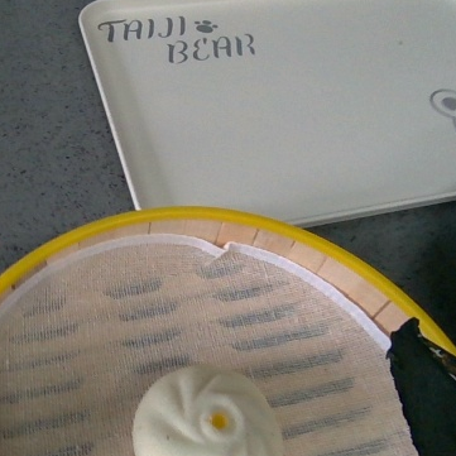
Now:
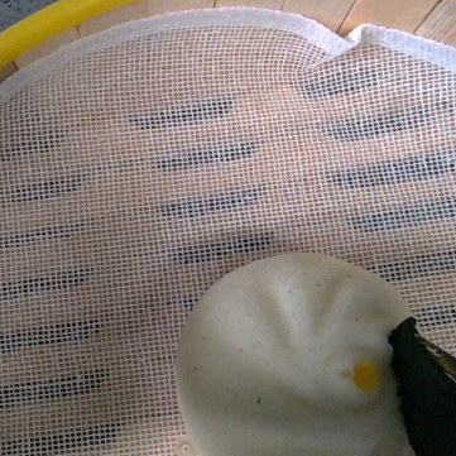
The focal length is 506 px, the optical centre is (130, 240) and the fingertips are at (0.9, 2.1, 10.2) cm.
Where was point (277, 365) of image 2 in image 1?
[176, 418]
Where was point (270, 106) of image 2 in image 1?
[186, 285]
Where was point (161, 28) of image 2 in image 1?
[123, 244]
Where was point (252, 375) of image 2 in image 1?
[164, 425]
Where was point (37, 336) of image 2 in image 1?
[51, 422]
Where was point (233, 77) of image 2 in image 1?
[164, 270]
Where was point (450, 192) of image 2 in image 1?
[288, 330]
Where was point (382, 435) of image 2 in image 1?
[231, 454]
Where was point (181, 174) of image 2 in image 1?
[136, 324]
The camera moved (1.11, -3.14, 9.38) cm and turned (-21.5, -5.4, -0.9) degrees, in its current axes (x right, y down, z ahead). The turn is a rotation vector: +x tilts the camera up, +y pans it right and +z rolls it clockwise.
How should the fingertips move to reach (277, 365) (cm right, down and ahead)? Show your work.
In image 1: (176, 418)
Lens distortion: small
With the camera's turn undone = (176, 418) rotated by (21.5, 5.4, 0.9) degrees = (220, 223)
Parallax in y = 223 - 365 = -142 px
Pixels from centre = 223 - 240 = -17 px
Depth = (focal length * move down - pixels from centre * move ahead) / parallax = (506 * (-3.14) - (-17) * 9.38) / (-142) = (-1588.84 - (-159.46)) / (-142) = -1429.38 / (-142) = 10.1 cm
Right of the camera = (x - centre x) * depth / focal length = (277 - 130) * 10.1 / 506 = 2.9 cm
Down from the camera = (y - centre y) * depth / focal length = (365 - 240) * 10.1 / 506 = 2.5 cm
Offset = (right, down, depth) - fingertips = (2.9, 2.5, 10.1) - (0.9, 2.1, 10.2) = (2.0, 0.4, -0.1) cm
Would closing now pinch that exact spot? maybe
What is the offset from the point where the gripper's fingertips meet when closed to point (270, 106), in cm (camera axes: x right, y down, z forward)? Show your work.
In image 1: (186, 285)
Lens distortion: small
With the camera's turn undone = (186, 285) rotated by (21.5, 5.4, 0.9) degrees = (239, 91)
Parallax in x = 239 - 270 = -31 px
Pixels from centre = 239 - 130 = 109 px
Depth = (focal length * move right - pixels from centre * move ahead) / parallax = (506 * 1.11 - 109 * 9.38) / (-31) = (561.66 - 1022.42) / (-31) = -460.76 / (-31) = 14.9 cm
Right of the camera = (x - centre x) * depth / focal length = (270 - 130) * 14.9 / 506 = 4.1 cm
Down from the camera = (y - centre y) * depth / focal length = (106 - 240) * 14.9 / 506 = -3.9 cm
Offset = (right, down, depth) - fingertips = (4.1, -3.9, 14.9) - (0.9, 2.1, 10.2) = (3.2, -6.0, 4.7) cm
Would closing now pinch that exact spot? no
